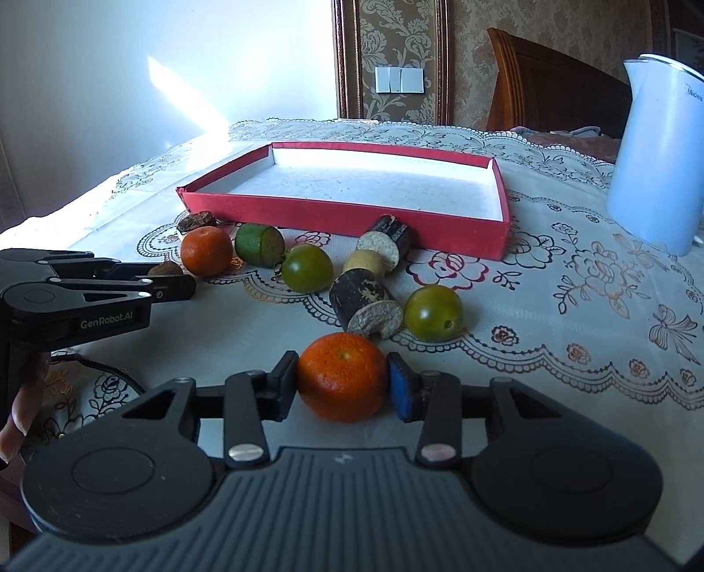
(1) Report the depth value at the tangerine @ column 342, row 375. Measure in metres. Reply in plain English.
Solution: The tangerine @ column 342, row 375 lies at roughly 0.119 m from the camera.
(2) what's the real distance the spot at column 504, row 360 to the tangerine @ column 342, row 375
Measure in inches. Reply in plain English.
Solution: As the crow flies, the spot at column 504, row 360 to the tangerine @ column 342, row 375 is 4.1 in.
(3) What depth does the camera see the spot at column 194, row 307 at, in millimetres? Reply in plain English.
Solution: In this image, the depth of the spot at column 194, row 307 is roughly 217 mm.
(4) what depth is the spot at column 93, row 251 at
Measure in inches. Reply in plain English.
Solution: The camera sees the spot at column 93, row 251 at a depth of 11.8 in.
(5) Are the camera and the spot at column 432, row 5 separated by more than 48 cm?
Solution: Yep
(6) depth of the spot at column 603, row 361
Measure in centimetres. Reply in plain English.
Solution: The z-distance from the camera to the spot at column 603, row 361 is 15.3 cm.
